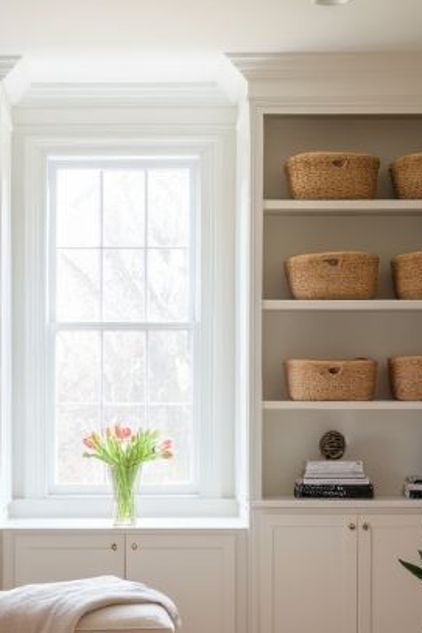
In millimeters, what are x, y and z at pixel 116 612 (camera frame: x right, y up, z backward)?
(-349, -1090, -4631)

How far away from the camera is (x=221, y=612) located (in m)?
5.43

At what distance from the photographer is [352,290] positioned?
5.56 meters

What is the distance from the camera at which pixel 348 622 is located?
5.38m

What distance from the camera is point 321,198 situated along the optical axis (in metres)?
5.61

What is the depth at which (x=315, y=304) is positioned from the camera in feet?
18.2

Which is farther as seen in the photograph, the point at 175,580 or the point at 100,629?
the point at 175,580

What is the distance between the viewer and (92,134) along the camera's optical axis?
613 cm

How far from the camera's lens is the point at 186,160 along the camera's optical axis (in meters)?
6.19

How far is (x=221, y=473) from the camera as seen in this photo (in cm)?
603

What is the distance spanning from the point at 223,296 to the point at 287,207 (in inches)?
27.0

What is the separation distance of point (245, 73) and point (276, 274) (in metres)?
0.89

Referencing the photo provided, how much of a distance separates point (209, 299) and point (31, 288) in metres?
0.84

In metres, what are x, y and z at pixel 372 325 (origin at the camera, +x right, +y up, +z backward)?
(0.73, -0.05, -5.86)

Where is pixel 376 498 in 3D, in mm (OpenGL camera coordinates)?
(733, -807, -5659)

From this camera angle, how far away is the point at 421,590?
5380 mm

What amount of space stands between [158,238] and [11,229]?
69 centimetres

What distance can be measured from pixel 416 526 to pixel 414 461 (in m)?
0.47

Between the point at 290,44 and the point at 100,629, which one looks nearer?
the point at 100,629

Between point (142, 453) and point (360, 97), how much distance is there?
180 centimetres

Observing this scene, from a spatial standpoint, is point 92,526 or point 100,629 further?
point 92,526
